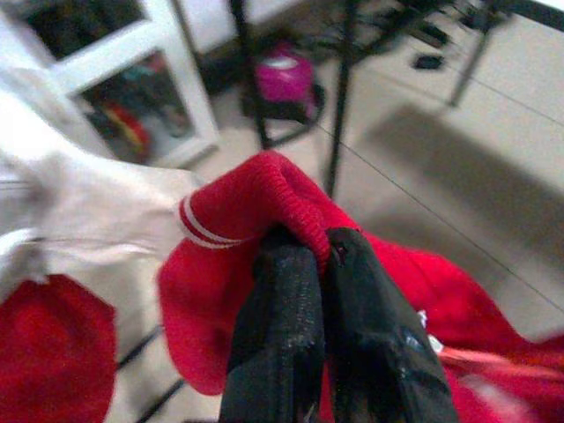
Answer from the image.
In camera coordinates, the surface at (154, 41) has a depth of 75.6 centimeters.
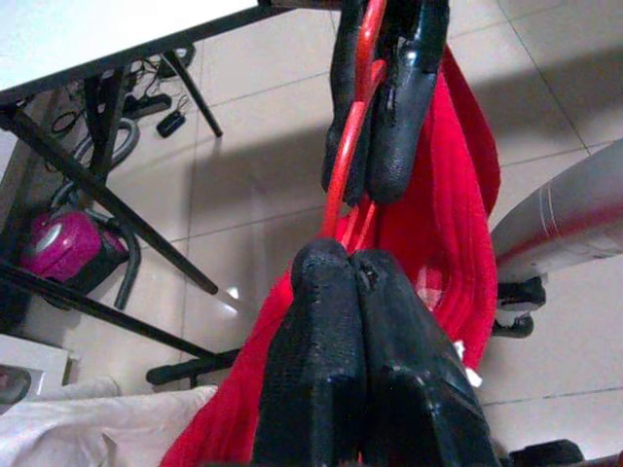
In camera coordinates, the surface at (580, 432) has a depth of 70.0 centimeters.
